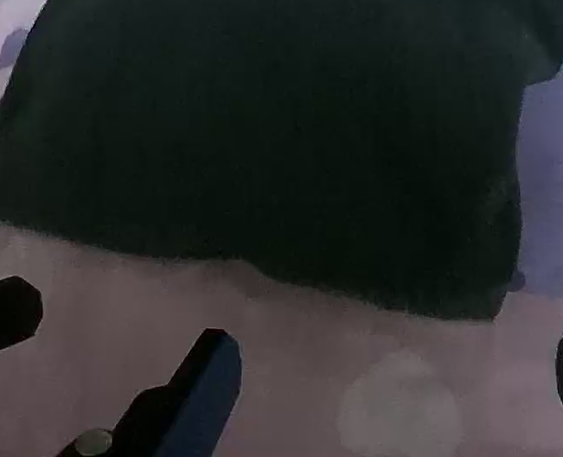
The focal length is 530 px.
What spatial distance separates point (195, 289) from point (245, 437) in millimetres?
68

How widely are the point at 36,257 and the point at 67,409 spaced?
0.082 meters

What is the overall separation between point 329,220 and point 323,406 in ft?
0.236

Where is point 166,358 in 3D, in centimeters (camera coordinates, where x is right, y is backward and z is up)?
(-5.1, -22.4, -5.6)

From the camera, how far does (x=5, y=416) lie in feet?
0.757

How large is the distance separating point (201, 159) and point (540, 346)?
0.499 ft

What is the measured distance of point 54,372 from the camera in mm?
235

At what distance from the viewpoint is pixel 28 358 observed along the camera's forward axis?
0.791 feet

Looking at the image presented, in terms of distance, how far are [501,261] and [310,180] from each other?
77 mm

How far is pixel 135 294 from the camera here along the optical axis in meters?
0.240

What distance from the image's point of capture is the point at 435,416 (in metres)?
0.185

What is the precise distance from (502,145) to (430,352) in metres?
0.084

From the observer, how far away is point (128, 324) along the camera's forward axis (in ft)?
0.771

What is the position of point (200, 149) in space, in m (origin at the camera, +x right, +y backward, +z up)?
(-0.033, -0.211, 0.031)

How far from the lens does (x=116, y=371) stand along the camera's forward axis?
0.746 ft

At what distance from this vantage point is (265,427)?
0.201m

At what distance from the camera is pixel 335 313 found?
212 millimetres

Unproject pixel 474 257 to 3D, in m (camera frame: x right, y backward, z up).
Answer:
(0.069, -0.182, -0.011)

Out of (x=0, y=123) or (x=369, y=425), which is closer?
(x=369, y=425)
